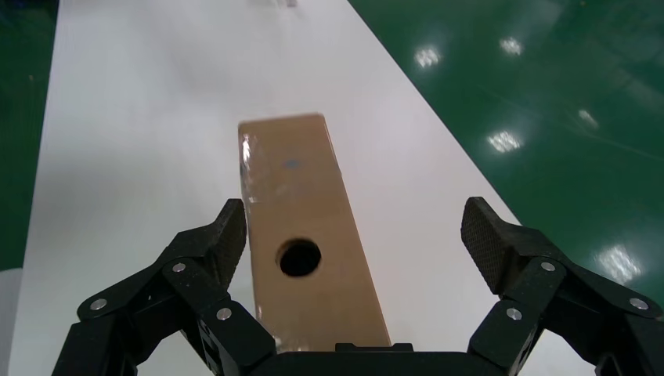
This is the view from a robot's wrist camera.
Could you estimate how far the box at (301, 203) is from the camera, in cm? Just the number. 17.3
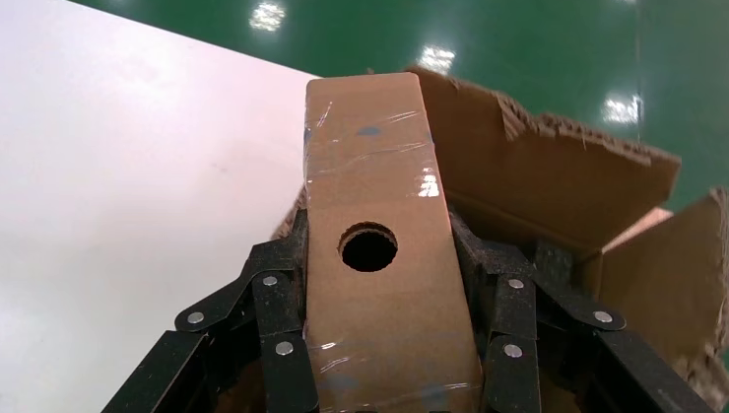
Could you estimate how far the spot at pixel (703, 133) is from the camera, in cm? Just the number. 164.3
